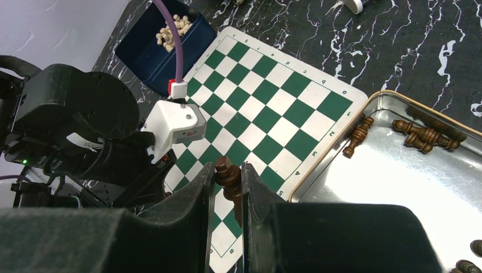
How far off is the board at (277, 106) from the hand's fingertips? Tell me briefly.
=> 26.9 cm.
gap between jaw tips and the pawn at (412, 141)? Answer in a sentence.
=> I'd put it at 25.0 cm.
